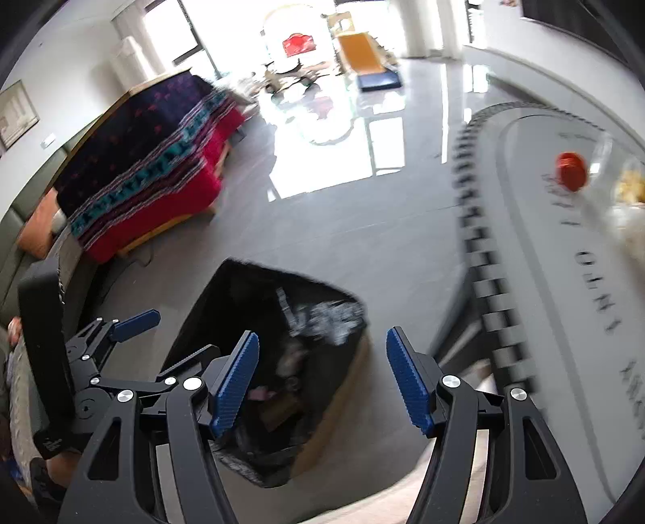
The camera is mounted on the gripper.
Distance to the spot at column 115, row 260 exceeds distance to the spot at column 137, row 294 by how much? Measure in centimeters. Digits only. 23.1
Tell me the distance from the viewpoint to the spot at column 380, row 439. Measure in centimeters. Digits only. 43.0
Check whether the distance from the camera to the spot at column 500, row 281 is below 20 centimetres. Yes.
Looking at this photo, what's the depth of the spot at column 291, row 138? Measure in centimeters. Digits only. 126.0
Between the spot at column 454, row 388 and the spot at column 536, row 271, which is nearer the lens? spot at column 454, row 388
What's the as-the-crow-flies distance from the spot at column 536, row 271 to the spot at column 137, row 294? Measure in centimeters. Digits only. 124.9
